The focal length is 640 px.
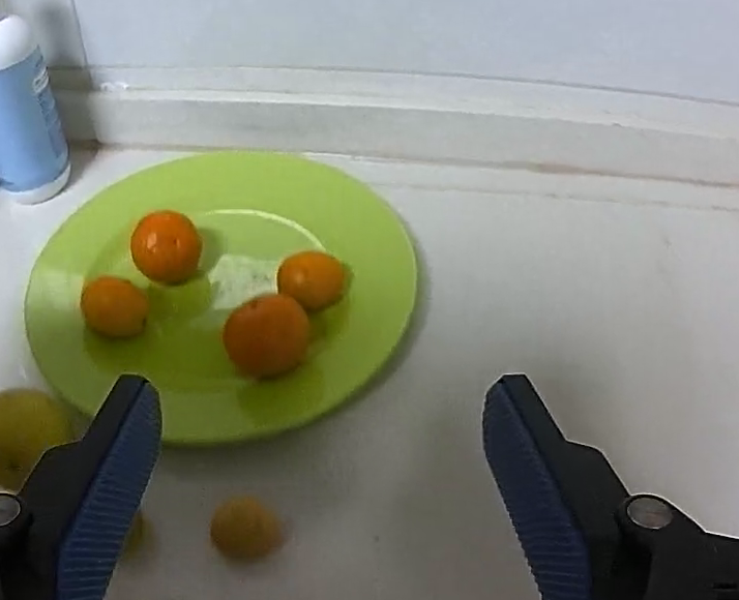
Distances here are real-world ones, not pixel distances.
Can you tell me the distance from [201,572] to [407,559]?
0.09 meters

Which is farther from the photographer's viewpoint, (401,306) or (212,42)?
(212,42)

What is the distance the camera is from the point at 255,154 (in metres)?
0.42

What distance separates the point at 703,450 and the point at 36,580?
31.4 cm

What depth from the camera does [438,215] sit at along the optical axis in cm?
41.2

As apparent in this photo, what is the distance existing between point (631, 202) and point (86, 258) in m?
0.37

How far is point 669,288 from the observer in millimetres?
369

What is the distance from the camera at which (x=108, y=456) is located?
0.299 ft

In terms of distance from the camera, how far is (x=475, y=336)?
34.4cm

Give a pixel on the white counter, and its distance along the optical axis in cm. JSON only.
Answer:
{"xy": [674, 329], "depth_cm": 34.7}

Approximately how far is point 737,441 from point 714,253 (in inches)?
5.81

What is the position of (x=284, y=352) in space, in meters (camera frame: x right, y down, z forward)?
(-0.040, 0.025, 0.297)

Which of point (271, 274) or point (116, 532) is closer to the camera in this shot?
point (116, 532)

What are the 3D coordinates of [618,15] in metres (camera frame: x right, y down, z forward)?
(0.169, -0.182, 0.369)

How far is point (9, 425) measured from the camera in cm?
24.3

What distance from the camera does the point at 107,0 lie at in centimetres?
38.5

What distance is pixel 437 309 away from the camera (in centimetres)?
35.6

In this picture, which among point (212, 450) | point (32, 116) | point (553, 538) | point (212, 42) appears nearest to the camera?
point (553, 538)
